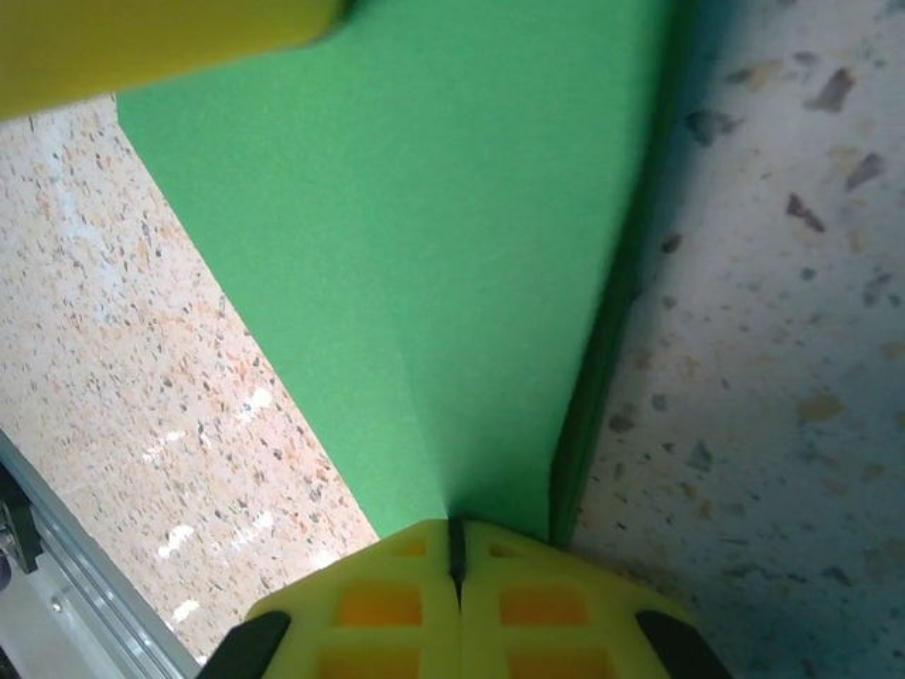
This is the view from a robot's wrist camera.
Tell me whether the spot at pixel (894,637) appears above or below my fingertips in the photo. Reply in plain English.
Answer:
The spot at pixel (894,637) appears below the fingertips in the photo.
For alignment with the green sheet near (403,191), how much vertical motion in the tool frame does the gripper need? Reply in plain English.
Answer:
It's 5.9 centimetres up.
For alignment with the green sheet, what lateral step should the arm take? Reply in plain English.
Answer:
Looks like 0.8 centimetres to the left.
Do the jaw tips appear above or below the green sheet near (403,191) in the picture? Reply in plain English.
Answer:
In the picture, the jaw tips are below the green sheet near (403,191).
